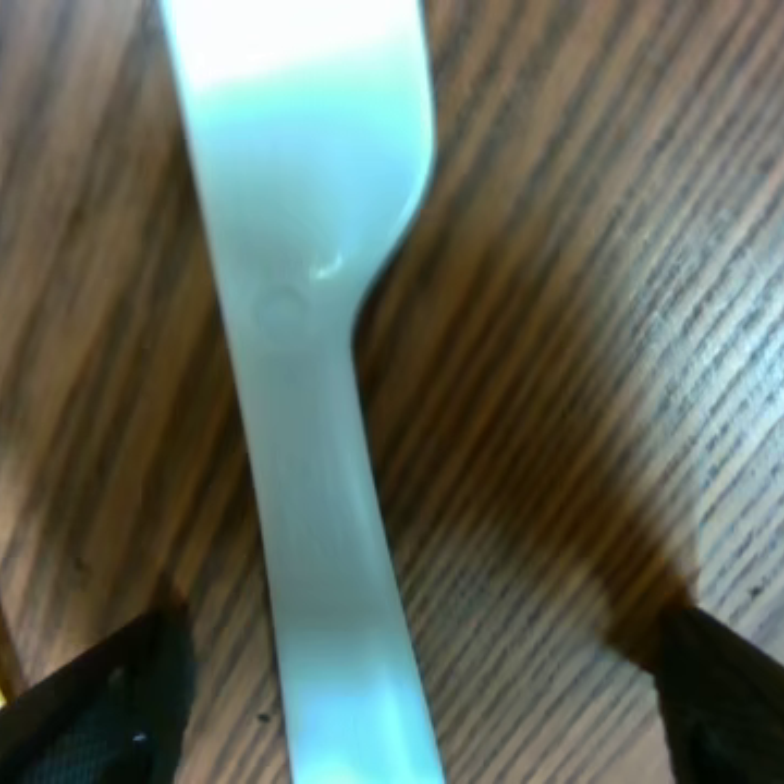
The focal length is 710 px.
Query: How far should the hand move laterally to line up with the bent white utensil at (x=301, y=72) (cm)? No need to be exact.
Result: 1 to the left
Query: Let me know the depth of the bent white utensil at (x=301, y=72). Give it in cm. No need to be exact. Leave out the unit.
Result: 6
